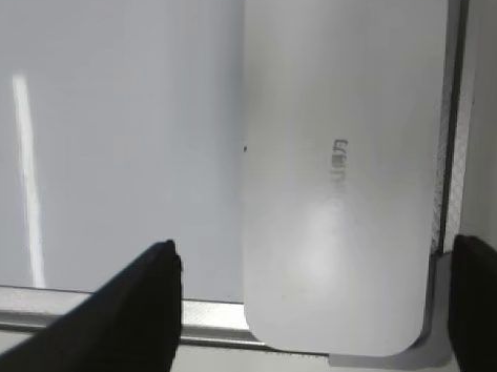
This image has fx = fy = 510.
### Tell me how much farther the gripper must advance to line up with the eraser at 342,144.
59 millimetres

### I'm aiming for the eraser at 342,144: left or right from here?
right

